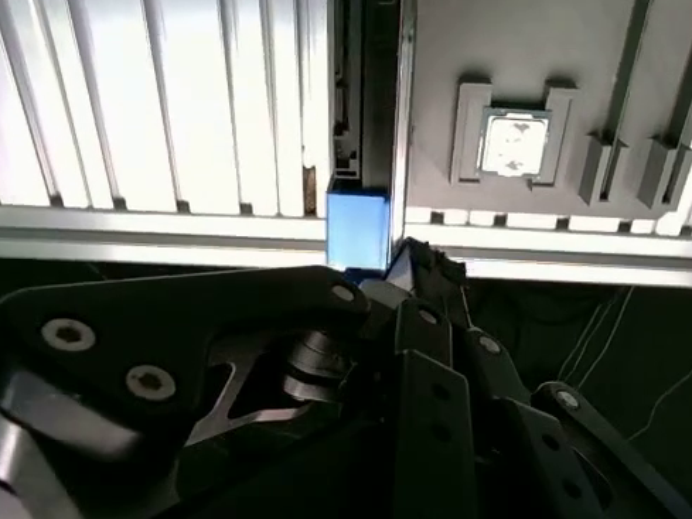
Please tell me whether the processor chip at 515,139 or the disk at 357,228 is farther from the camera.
The processor chip
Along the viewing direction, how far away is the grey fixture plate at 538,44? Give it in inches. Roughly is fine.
11 in
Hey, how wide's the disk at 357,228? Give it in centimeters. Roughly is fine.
2 cm
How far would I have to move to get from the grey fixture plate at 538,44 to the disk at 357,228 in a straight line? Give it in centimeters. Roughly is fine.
18 cm
